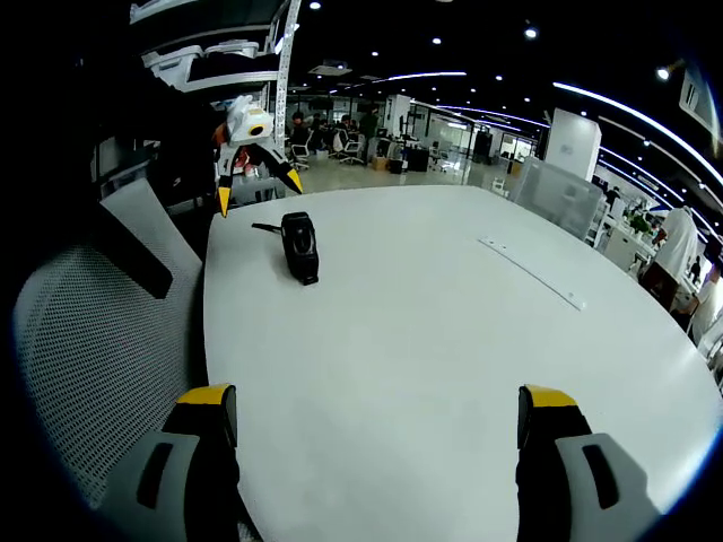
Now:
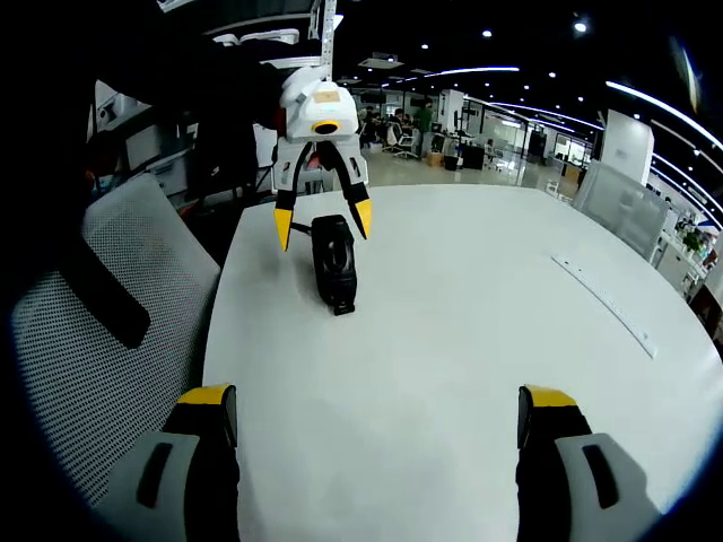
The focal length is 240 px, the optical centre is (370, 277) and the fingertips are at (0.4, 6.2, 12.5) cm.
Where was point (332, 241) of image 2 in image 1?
[300, 228]
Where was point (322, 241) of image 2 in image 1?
[292, 229]
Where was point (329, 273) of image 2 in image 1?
[297, 254]
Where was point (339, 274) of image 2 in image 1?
[305, 255]
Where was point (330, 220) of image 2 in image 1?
[294, 216]
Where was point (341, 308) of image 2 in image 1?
[308, 279]
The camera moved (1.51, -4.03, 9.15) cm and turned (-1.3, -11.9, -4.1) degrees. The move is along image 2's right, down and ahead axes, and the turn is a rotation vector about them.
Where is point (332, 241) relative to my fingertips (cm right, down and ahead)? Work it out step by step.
In image 1: (300, 228)
Lens distortion: too large to triangulate
Depth ≈ 25.5 cm
Right of the camera = (x - centre x) × depth / focal length = (332 - 370) × 25.5 / 240 = -4.0 cm
Down from the camera = (y - centre y) × depth / focal length = (241 - 277) × 25.5 / 240 = -3.8 cm
Offset = (right, down, depth) - fingertips = (-4.0, -3.8, 25.5) - (0.4, 6.2, 12.5) = (-4.4, -10.0, 13.0) cm
Between the fingers? no
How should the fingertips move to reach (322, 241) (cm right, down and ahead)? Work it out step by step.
In image 1: (292, 229)
Lens distortion: too large to triangulate
Depth ≈ 25.5 cm
Right of the camera = (x - centre x) × depth / focal length = (322 - 370) × 25.5 / 240 = -5.1 cm
Down from the camera = (y - centre y) × depth / focal length = (241 - 277) × 25.5 / 240 = -3.8 cm
Offset = (right, down, depth) - fingertips = (-5.1, -3.8, 25.5) - (0.4, 6.2, 12.5) = (-5.5, -10.0, 13.0) cm
Between the fingers? no
